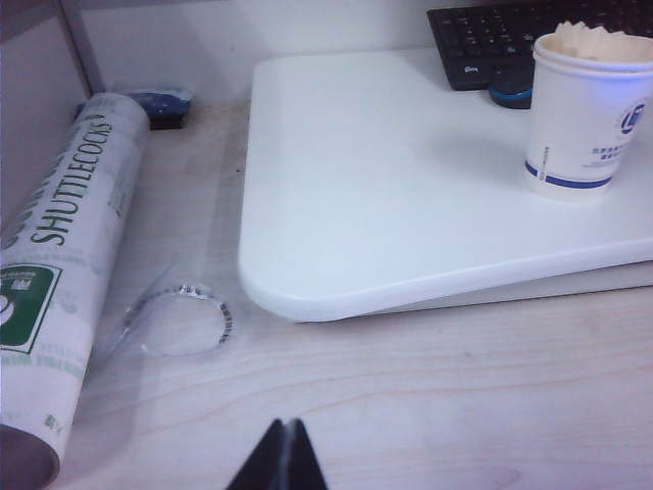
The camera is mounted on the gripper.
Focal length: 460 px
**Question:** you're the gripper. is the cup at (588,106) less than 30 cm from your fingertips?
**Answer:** yes

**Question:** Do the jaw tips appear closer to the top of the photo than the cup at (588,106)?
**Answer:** no

